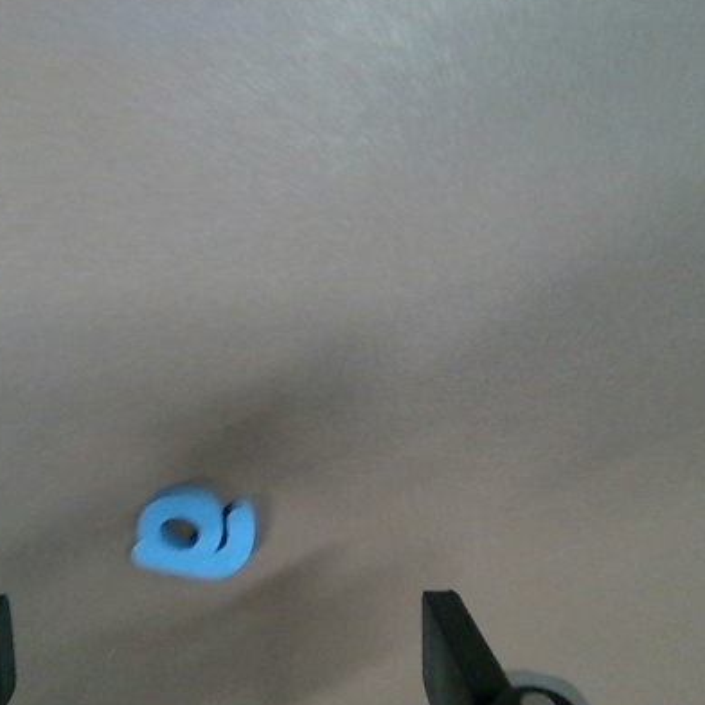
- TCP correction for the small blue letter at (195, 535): 0.9 cm to the left, 0.0 cm up
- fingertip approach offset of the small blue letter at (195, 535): 4.2 cm
